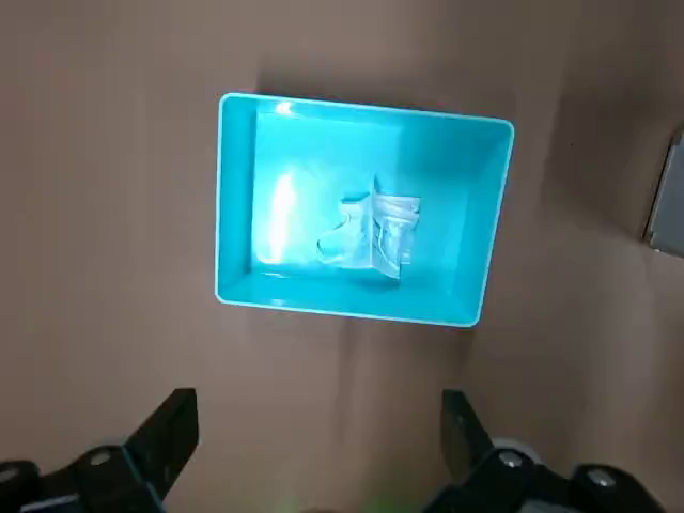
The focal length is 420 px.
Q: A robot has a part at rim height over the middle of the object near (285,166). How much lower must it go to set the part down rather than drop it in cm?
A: 9.7
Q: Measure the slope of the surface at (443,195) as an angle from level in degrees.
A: 0
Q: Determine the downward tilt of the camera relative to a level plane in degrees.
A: 77
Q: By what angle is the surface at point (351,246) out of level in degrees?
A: 5
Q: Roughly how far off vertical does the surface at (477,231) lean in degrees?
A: 4
